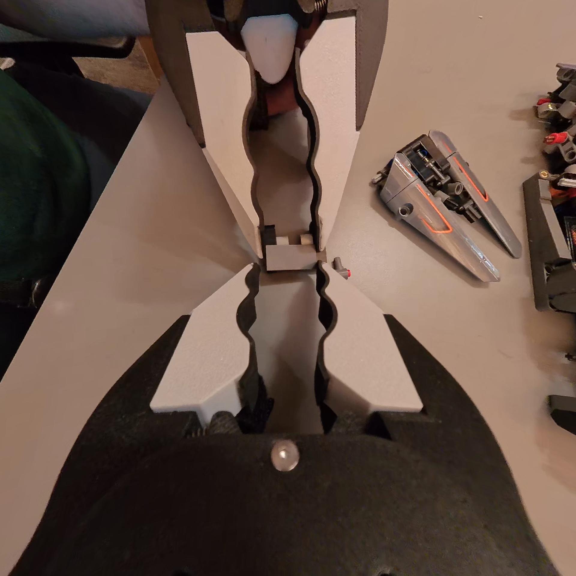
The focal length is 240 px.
> What's the distance to the larger dark model at (551, 233) from the camera position? Give it in mm. Number only.
159
> How far does the camera sit from the point at (463, 8)? Give it in mm. Number only.
236
> Which is more close to camera, the point at (537, 238) or the point at (356, 458)?
point at (356, 458)
> Which is closer: the point at (259, 451), the point at (91, 262)?
point at (259, 451)
> What distance is the point at (481, 277) from the camera at? Give it in mm. Number only.
159
> distance from camera to the point at (467, 543)? Give it in mm. Number only.
39
> Determine the distance from the point at (91, 262) to the larger dark model at (551, 233). Give it in mm. Number only.
308
